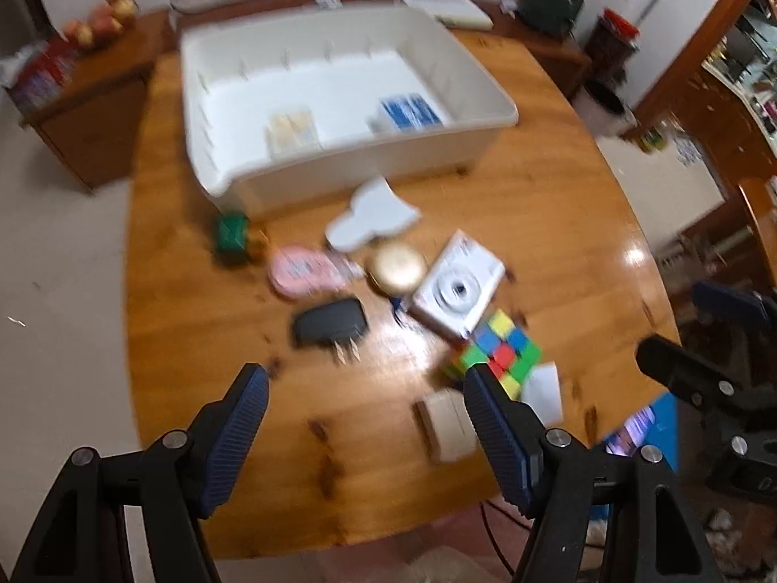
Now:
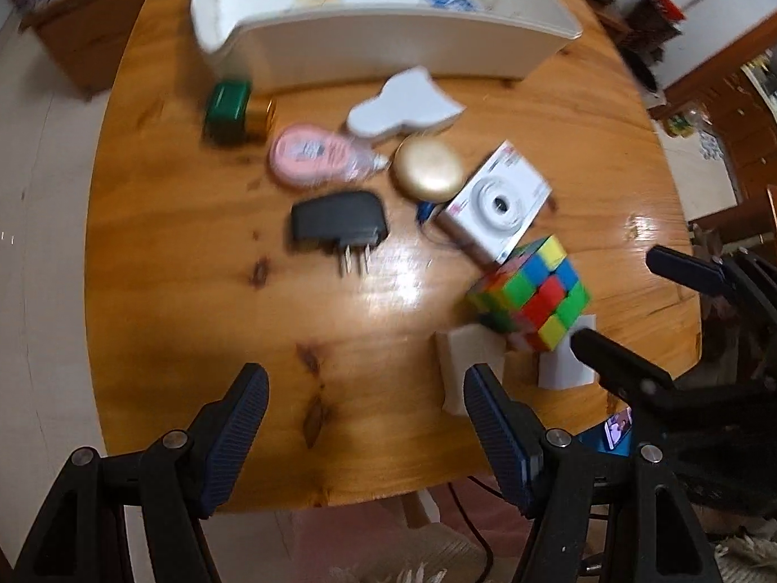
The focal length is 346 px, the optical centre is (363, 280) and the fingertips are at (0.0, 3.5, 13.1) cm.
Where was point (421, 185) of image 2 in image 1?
[391, 283]
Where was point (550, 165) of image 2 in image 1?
[506, 238]
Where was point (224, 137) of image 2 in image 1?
[231, 260]
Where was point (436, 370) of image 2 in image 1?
[421, 429]
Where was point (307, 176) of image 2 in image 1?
[301, 288]
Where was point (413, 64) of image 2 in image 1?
[376, 175]
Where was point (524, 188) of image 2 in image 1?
[478, 270]
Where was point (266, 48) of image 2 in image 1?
[255, 189]
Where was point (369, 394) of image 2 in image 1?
[369, 452]
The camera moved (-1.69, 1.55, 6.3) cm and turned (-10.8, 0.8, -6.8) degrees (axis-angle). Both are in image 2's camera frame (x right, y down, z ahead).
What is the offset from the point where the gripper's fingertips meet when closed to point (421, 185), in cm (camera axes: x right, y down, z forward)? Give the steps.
Match in image 1: (391, 283)
Lens distortion: too large to triangulate
Depth ~ 22.6 cm
Right of the camera ~ 3.9 cm
Down from the camera ~ -6.5 cm
From the fingertips = (right, down, depth) - fingertips = (3.9, -6.5, 22.6) - (0.0, 3.5, 13.1) = (3.9, -10.0, 9.5) cm
Is that point where the fingertips would close? no
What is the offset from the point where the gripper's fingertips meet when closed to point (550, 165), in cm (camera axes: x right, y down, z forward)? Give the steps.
Match in image 1: (506, 238)
Lens distortion: too large to triangulate
Depth ~ 26.9 cm
Right of the camera ~ 17.0 cm
Down from the camera ~ -10.5 cm
From the fingertips = (right, down, depth) - fingertips = (17.0, -10.5, 26.9) - (0.0, 3.5, 13.1) = (17.0, -14.0, 13.8) cm
Is that point where the fingertips would close? no
